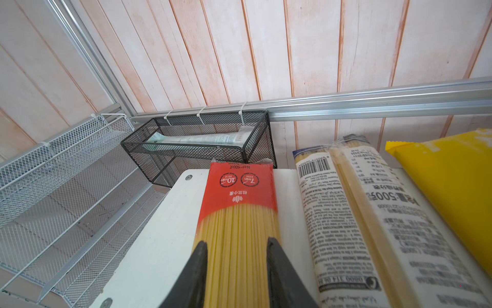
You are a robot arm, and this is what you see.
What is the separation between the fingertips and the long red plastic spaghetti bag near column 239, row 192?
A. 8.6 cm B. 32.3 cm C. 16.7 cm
A
